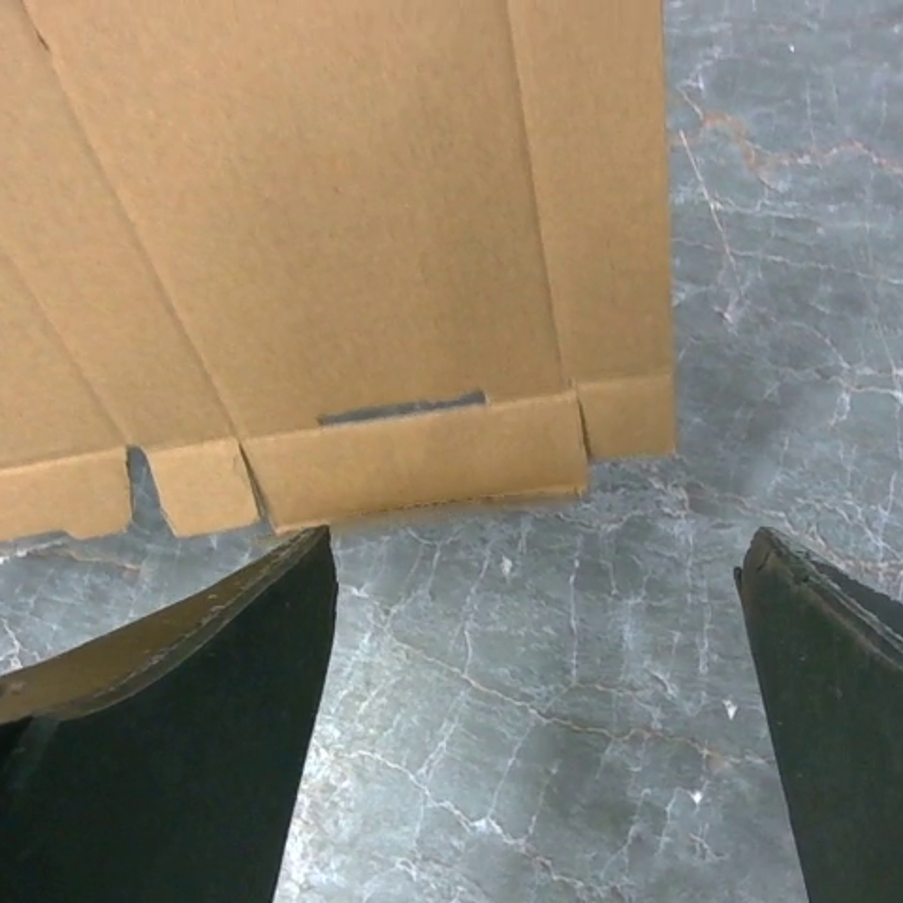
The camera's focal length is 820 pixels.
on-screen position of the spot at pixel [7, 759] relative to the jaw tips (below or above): Below.
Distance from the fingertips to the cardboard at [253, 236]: 7.8 centimeters.
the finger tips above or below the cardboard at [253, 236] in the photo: Below.
